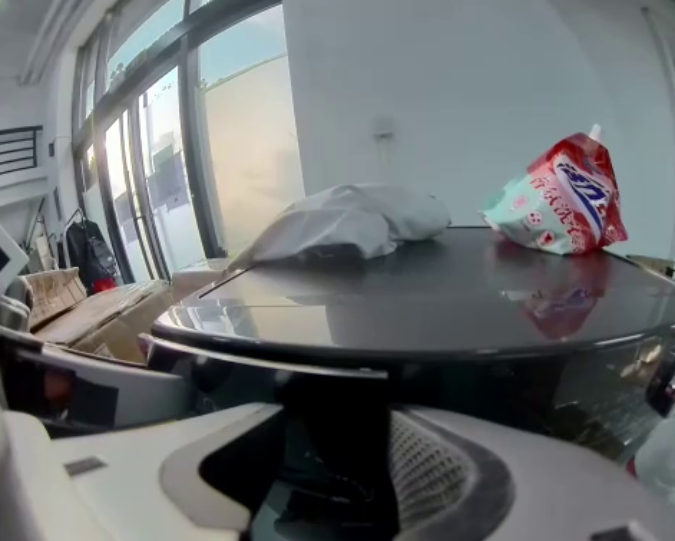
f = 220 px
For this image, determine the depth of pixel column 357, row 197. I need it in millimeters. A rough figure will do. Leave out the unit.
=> 266
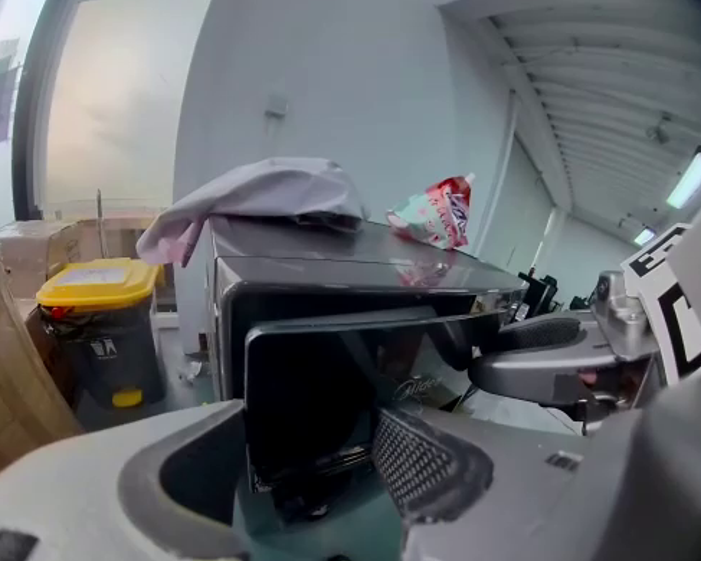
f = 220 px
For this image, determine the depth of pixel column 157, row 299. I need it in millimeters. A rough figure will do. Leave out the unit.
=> 994
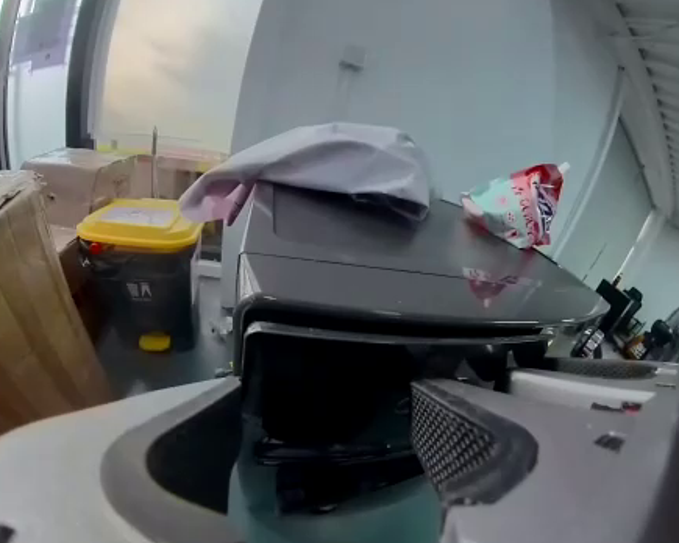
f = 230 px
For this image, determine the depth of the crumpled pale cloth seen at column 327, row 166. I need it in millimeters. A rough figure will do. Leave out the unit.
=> 225
